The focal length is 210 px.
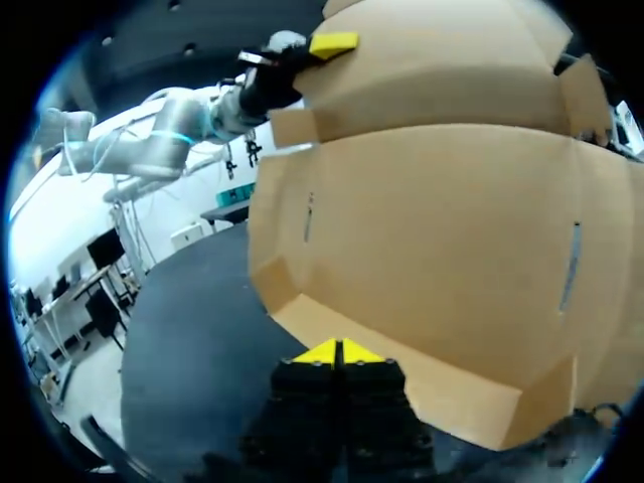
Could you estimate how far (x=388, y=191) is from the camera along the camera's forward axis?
11.8 centimetres

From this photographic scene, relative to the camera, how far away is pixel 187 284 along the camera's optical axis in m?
0.264

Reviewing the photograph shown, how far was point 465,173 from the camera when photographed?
0.084m

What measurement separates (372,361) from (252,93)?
293 mm

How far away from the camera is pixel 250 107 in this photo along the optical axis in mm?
211

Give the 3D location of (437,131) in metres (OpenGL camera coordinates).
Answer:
(0.055, 0.071, -0.091)

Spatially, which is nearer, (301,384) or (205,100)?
(301,384)

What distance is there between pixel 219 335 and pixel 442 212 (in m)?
0.188

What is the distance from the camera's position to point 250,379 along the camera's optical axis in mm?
111

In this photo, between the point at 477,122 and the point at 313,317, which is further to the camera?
the point at 313,317

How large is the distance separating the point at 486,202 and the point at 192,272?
0.400m

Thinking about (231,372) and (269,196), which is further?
(269,196)

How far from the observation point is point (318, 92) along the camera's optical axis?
5.67 inches

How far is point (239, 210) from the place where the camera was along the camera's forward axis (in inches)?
44.41

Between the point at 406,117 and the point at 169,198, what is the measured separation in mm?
2807

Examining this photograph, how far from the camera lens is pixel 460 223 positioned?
9.0 cm

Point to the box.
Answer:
(433, 222)

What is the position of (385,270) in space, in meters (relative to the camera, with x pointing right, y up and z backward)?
(0.030, -0.007, -0.126)
